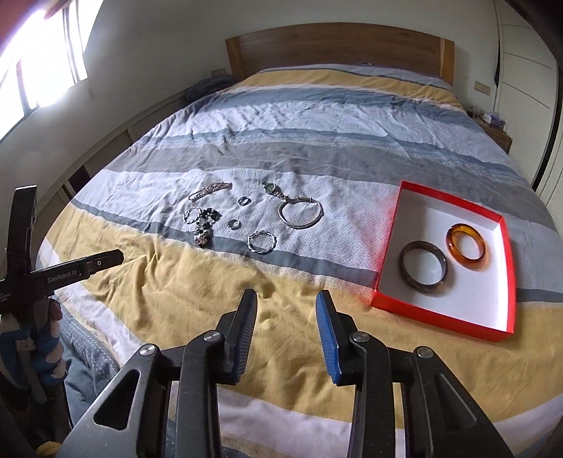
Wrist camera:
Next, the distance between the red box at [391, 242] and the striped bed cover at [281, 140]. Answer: 39.7 cm.
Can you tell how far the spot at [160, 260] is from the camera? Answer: 31.2 cm.
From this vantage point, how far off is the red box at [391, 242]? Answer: 27.6 cm.
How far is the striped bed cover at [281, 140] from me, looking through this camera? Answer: 52.8 cm.
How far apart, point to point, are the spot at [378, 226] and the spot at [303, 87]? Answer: 109.8 cm.
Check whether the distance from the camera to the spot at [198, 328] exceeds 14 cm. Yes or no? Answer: Yes.
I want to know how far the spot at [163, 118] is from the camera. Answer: 141.6 cm.
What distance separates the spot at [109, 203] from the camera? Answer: 46.5 cm.
